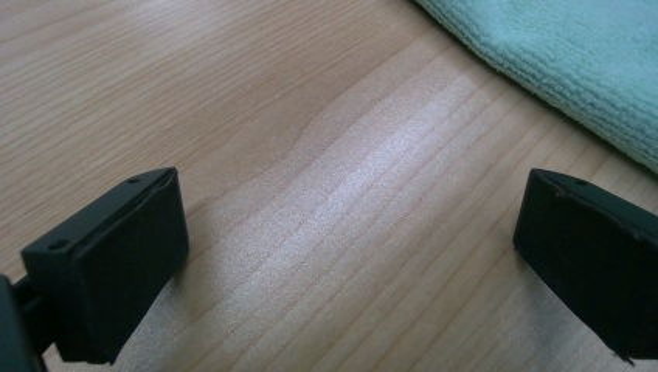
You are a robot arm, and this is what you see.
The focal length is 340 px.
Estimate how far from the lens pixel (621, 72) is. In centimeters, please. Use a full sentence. Seen from the camera, pixel (621, 72) lies at a depth of 10.7 cm.
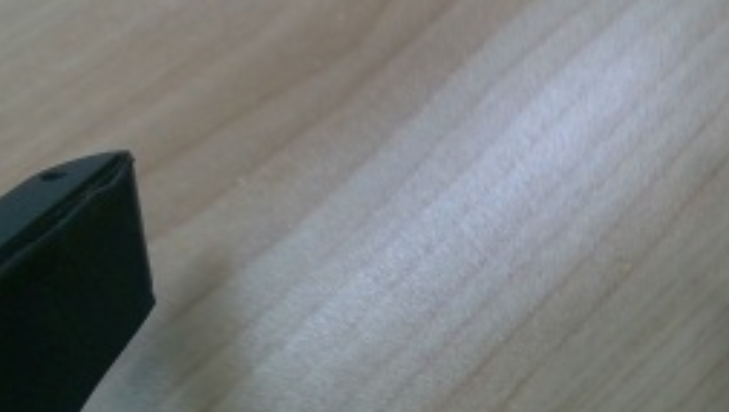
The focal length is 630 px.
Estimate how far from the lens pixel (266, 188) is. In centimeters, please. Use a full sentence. Seen from the camera, pixel (266, 188) lies at a depth of 11.4 cm.
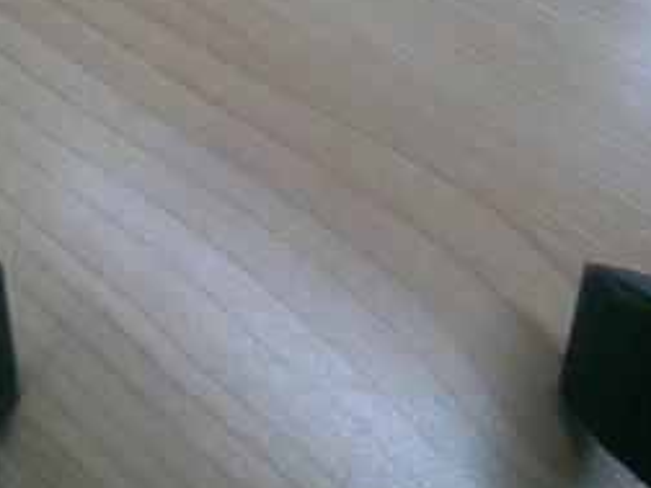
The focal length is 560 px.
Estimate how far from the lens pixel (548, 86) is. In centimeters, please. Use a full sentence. Seen from the camera, pixel (548, 86) lies at a depth of 13.6 cm.
